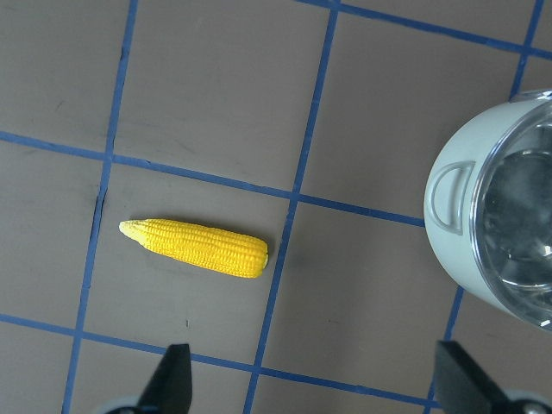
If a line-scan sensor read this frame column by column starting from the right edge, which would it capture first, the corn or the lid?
The lid.
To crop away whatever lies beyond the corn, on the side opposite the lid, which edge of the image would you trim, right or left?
Left.
